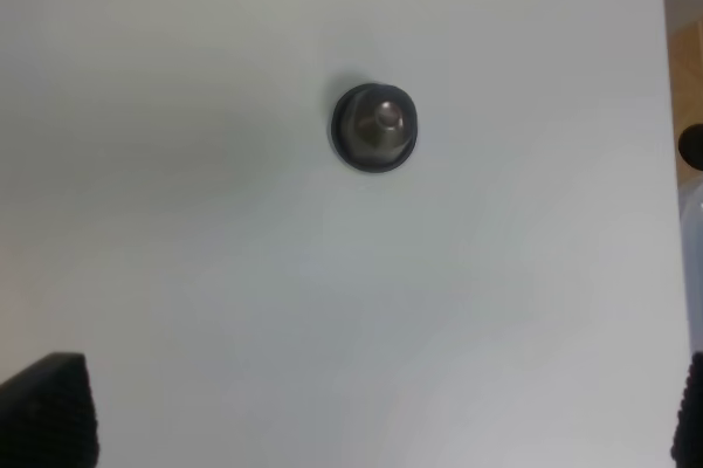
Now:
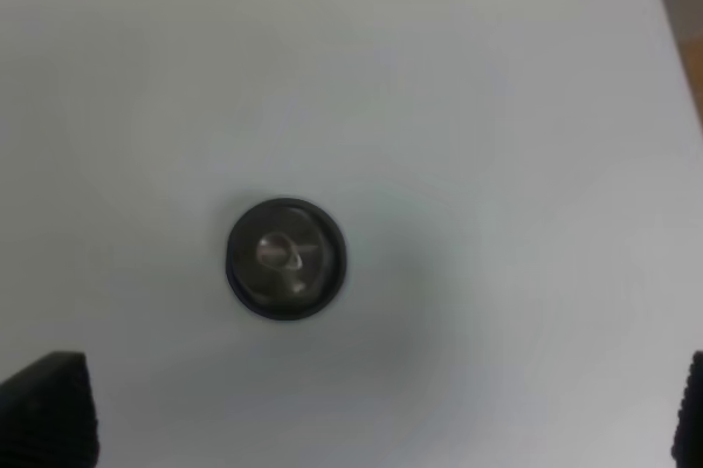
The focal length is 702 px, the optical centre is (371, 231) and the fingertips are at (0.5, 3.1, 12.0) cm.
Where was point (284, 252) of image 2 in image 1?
[396, 117]
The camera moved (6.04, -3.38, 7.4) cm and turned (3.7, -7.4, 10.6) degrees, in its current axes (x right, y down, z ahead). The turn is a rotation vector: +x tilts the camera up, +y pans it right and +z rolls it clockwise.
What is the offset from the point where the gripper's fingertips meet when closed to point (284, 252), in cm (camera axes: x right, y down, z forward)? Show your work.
Match in image 1: (396, 117)
Lens distortion: small
Without the rotation = (396, 117) rotated by (-3.7, 7.4, -10.6) degrees = (469, 151)
Parallax in x = 469 - 284 = 185 px
Pixels from centre = 469 - 371 = 98 px
Depth = (focal length * move right - pixels from centre * move ahead) / parallax = (702 * 6.04 - 98 * 7.4) / 185 = (4240.08 - 725.2) / 185 = 3514.88 / 185 = 19.0 cm
Right of the camera = (x - centre x) * depth / focal length = (284 - 371) * 19.0 / 702 = -2.4 cm
Down from the camera = (y - centre y) * depth / focal length = (252 - 231) * 19.0 / 702 = 0.6 cm
From the fingertips = (right, down, depth) - fingertips = (-2.4, 0.6, 19.0) - (0.5, 3.1, 12.0) = (-2.9, -2.5, 7.0) cm
Is that point where the fingertips would close? no
